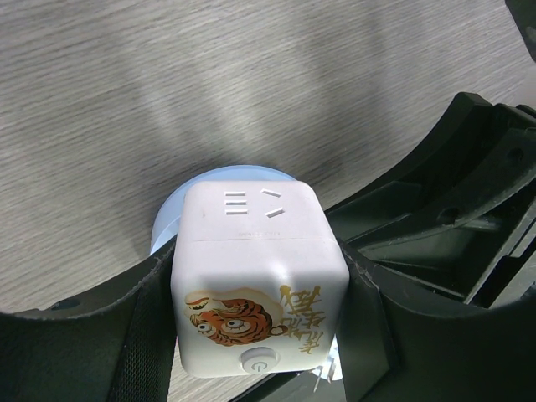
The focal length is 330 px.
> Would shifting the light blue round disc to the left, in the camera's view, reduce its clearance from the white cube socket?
no
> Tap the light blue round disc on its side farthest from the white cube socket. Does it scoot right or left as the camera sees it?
right
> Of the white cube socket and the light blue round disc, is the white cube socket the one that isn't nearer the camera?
no
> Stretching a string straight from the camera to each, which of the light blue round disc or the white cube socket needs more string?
the light blue round disc
